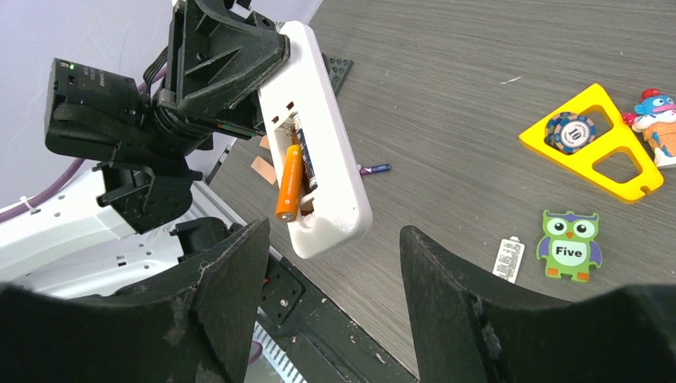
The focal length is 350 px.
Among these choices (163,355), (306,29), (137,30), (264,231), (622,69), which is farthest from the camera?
(137,30)

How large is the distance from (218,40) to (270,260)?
381mm

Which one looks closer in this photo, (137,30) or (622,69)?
(622,69)

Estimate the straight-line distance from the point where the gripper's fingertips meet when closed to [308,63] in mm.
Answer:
94

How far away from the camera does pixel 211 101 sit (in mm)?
210

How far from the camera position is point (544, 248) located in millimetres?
352

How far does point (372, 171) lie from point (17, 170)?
0.550 m

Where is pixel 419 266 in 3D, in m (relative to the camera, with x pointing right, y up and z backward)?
(0.025, -0.023, -0.108)

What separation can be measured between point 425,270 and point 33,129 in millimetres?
659

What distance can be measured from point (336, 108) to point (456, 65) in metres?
0.381

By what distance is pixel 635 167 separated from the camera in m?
0.347

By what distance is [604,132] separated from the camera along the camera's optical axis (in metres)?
0.371

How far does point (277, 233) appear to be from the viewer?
0.588 meters

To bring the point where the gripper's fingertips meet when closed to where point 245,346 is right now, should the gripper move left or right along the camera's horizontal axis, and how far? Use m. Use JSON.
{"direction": "left", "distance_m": 0.028}

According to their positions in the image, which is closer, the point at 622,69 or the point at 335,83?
the point at 622,69

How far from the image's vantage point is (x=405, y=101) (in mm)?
517

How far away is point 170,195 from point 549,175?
15.84 inches

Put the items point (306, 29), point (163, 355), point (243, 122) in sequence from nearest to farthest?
point (163, 355), point (306, 29), point (243, 122)

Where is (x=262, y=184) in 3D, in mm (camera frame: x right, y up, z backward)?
(-139, 14, -619)

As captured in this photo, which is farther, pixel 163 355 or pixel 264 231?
pixel 264 231

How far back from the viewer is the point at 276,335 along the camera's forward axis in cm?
50.1

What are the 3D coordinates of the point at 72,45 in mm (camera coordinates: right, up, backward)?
(-400, 220, -510)

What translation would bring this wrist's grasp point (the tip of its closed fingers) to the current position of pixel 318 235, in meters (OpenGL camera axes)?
(-0.007, -0.004, -0.017)

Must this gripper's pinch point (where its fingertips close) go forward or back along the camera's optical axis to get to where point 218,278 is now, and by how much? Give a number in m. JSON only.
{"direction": "back", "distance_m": 0.063}

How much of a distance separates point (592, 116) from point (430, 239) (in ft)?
1.219

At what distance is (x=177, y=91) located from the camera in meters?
0.218

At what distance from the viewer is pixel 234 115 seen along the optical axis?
9.42 inches
